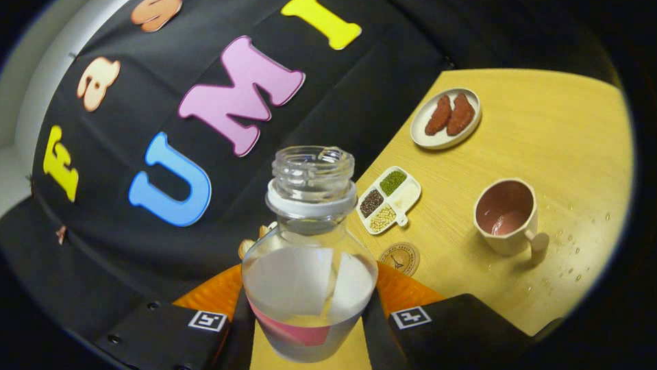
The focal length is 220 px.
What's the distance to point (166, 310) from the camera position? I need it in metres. 0.059 metres
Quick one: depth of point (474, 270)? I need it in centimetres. 25.4 centimetres
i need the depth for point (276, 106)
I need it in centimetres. 63.6 centimetres
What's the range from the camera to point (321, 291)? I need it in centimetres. 8.1 centimetres
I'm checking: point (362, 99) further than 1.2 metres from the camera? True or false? false
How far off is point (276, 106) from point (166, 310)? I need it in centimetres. 67.4 centimetres
